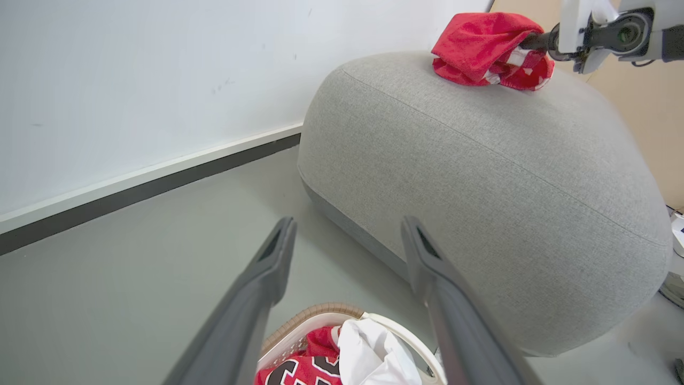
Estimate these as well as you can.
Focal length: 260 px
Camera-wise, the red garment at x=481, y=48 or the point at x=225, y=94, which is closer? the red garment at x=481, y=48
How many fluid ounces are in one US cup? 8 fluid ounces
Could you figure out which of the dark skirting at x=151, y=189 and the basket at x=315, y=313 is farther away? the dark skirting
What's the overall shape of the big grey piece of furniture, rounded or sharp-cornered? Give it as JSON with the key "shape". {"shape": "rounded"}
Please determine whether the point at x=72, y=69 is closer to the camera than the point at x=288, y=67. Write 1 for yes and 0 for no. 1
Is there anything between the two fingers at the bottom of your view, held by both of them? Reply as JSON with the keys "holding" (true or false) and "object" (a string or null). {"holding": false, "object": null}
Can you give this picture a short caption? Robot arms sorting laundry
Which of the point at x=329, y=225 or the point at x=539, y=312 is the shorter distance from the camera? the point at x=539, y=312
